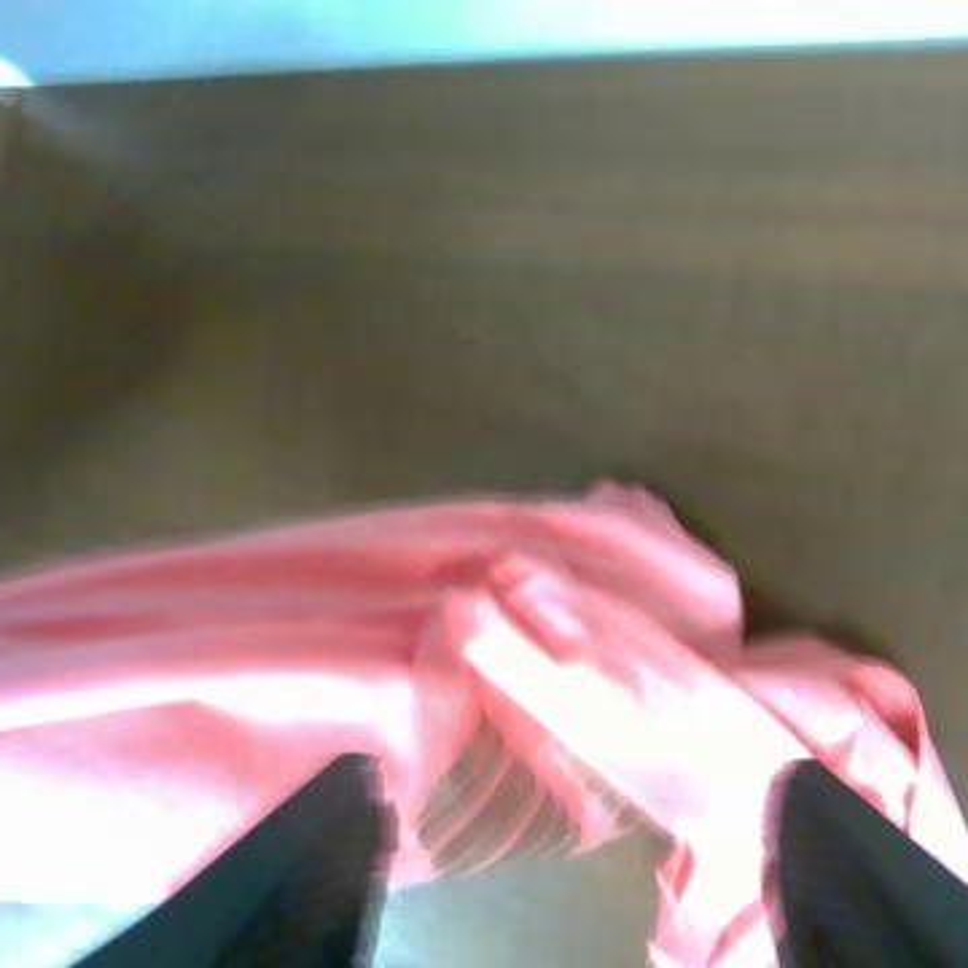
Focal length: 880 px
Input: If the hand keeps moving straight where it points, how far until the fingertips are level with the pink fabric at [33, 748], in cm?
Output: 12.0 cm forward.
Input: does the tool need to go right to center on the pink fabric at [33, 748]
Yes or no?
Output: no
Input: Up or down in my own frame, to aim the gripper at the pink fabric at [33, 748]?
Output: Down.
